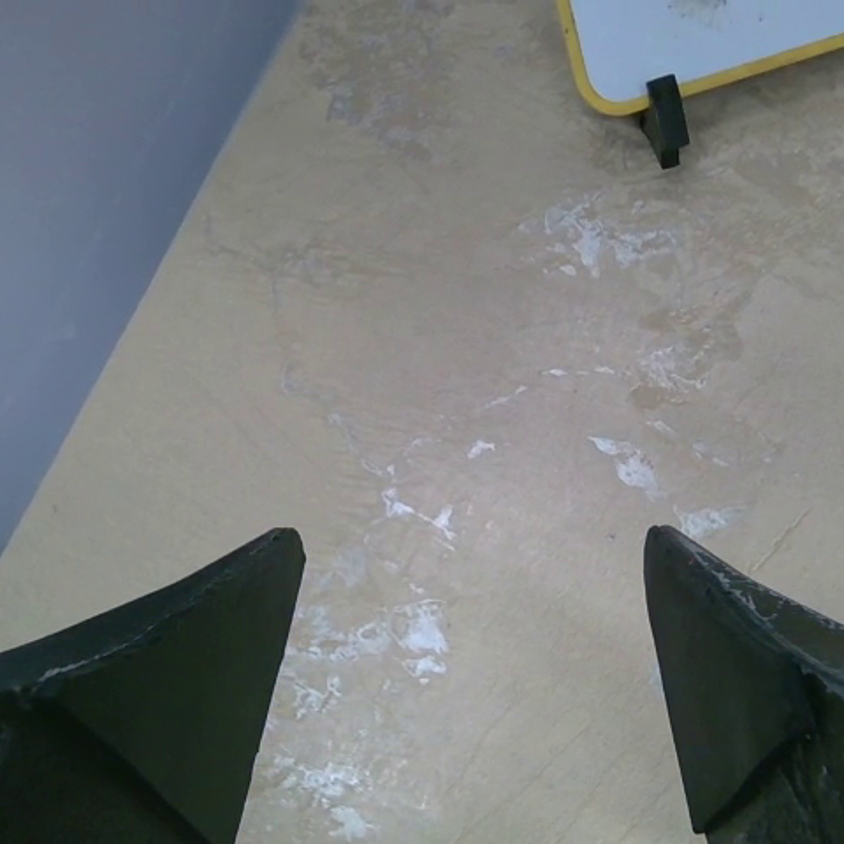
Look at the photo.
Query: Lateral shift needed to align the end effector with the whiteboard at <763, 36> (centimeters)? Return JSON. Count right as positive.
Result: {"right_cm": 12.6}
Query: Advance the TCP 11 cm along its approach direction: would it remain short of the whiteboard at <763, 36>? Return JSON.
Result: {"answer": true}
